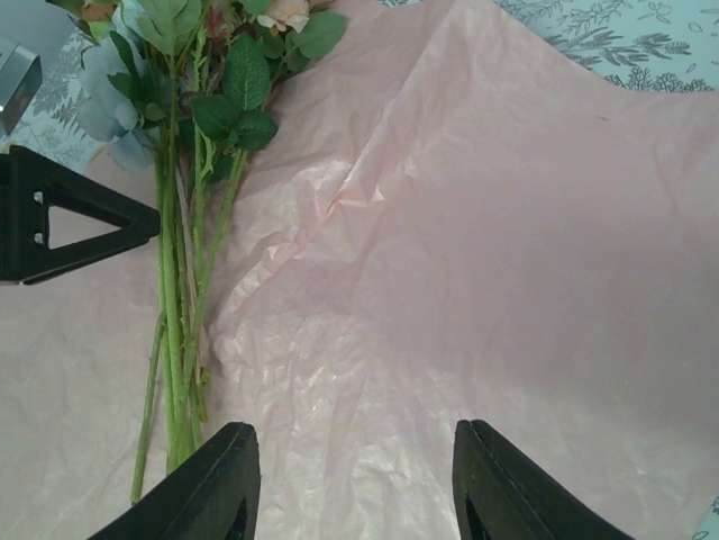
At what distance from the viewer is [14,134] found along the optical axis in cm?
55.9

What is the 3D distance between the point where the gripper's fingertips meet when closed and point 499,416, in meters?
0.176

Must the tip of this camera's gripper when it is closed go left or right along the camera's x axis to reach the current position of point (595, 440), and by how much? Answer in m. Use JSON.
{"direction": "right", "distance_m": 0.113}

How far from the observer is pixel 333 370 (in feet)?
0.961

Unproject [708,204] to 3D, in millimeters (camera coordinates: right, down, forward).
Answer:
(184, -35, 255)

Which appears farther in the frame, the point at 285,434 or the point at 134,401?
the point at 134,401

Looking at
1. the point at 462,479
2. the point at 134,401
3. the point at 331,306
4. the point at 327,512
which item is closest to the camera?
the point at 462,479

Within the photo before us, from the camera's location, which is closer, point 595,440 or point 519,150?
point 595,440

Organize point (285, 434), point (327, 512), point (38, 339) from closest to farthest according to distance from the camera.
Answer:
1. point (327, 512)
2. point (285, 434)
3. point (38, 339)

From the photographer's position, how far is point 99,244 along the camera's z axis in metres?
0.263

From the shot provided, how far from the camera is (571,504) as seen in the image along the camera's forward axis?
6.1cm

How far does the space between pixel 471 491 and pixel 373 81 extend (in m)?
0.328

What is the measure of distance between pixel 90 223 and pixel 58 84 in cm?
24.8

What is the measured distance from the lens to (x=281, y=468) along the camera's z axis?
0.921 feet

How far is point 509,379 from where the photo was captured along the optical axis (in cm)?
25.5

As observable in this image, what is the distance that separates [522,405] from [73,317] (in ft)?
1.161

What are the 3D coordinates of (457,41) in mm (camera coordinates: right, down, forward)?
(63, -147, 311)

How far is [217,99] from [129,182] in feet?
0.502

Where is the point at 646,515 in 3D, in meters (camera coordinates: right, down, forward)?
(0.127, 0.109, 0.213)

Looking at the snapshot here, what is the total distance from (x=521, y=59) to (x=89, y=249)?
29.2cm

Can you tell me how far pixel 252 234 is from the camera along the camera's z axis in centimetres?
35.8

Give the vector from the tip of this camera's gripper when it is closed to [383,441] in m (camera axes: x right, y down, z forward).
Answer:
(0.013, 0.060, 0.170)

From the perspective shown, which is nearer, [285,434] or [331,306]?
[285,434]

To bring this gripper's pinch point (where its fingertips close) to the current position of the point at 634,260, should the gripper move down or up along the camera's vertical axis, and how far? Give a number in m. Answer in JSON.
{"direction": "up", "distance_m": 0.040}

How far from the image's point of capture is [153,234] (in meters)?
0.284

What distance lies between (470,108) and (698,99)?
13.0 centimetres

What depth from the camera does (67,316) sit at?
396 mm
